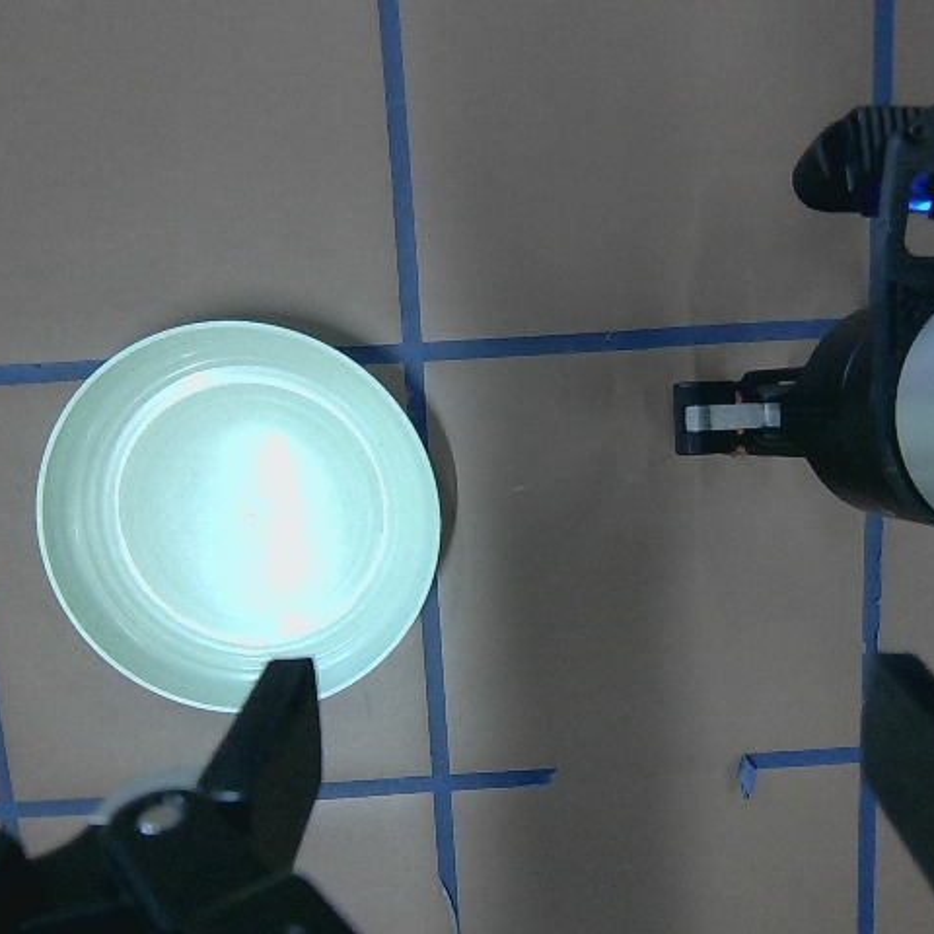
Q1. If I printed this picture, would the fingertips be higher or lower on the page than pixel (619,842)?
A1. The fingertips are higher in the picture.

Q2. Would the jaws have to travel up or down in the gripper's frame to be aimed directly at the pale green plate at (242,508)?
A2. Move down.

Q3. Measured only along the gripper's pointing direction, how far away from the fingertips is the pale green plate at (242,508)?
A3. About 298 mm.

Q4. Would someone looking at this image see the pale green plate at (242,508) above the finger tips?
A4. Yes.

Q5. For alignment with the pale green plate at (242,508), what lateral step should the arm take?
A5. 161 mm left, roughly.

